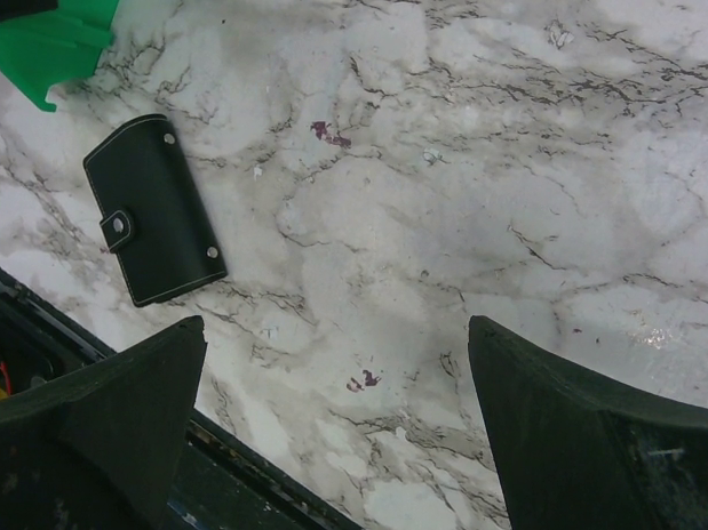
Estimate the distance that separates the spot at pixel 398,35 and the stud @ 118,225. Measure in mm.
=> 198 mm
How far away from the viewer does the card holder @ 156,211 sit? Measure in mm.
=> 267 mm
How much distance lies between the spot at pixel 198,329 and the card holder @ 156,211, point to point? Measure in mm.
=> 151 mm
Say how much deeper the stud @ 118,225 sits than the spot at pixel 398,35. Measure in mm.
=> 70 mm
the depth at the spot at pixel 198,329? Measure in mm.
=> 143 mm
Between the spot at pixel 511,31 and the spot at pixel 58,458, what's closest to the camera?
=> The spot at pixel 58,458
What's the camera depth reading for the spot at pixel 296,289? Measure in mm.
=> 256 mm
